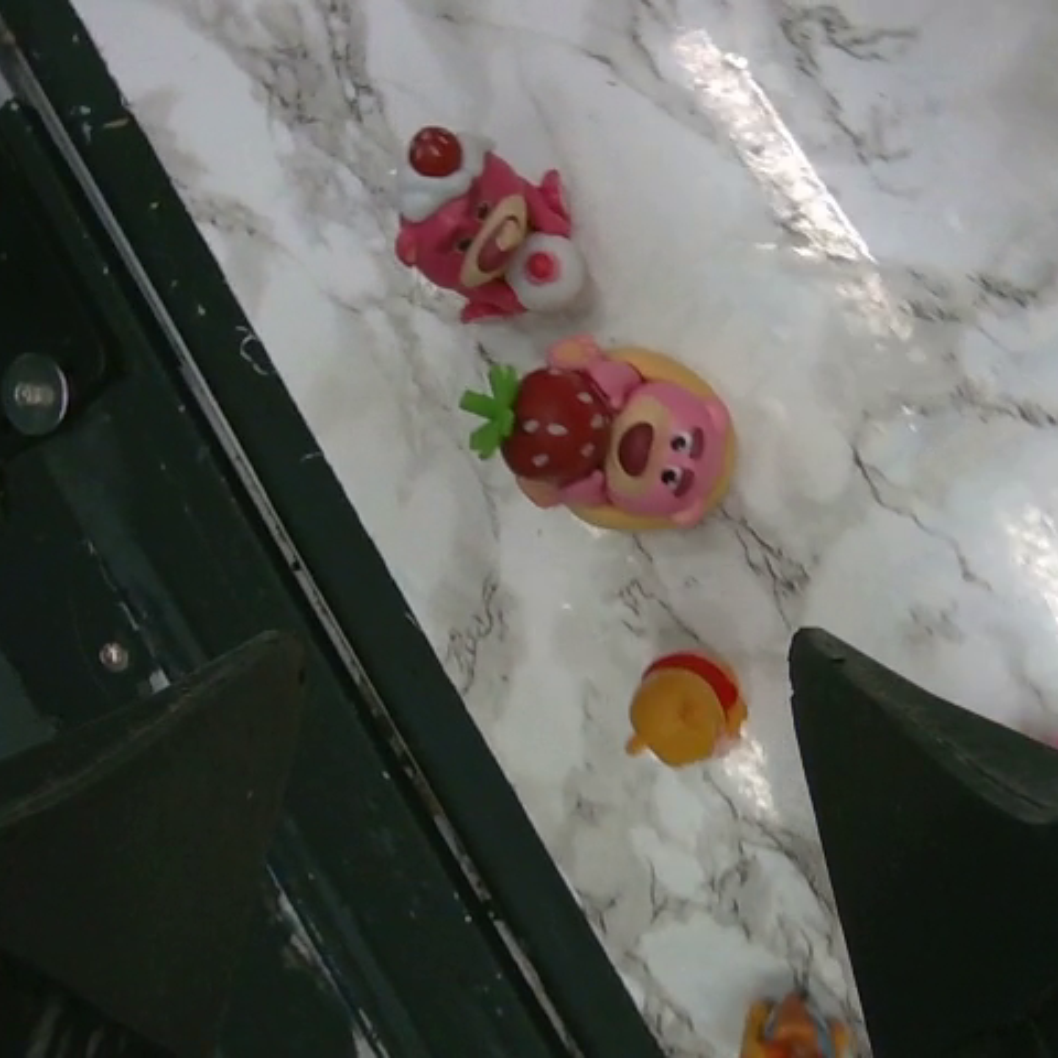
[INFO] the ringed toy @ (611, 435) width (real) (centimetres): 4.9
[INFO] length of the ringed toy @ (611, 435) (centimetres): 7.0
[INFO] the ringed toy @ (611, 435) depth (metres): 0.229
